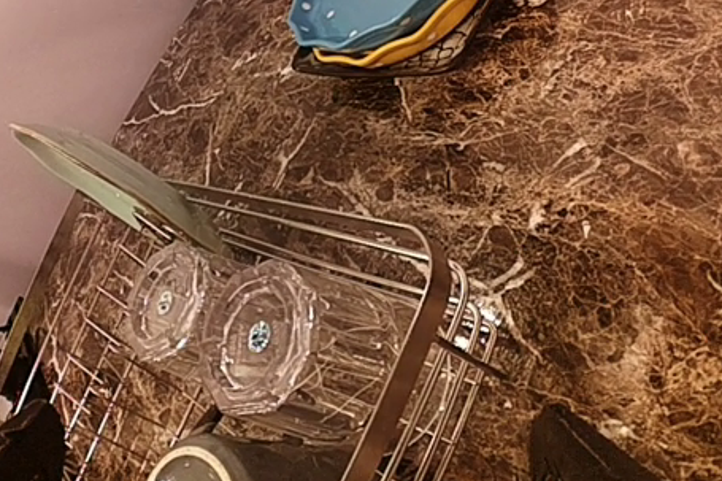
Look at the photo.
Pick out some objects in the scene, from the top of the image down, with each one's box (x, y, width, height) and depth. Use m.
- clear drinking glass: [122, 241, 121, 138]; 0.270 m
- clear drinking glass: [200, 260, 206, 181]; 0.192 m

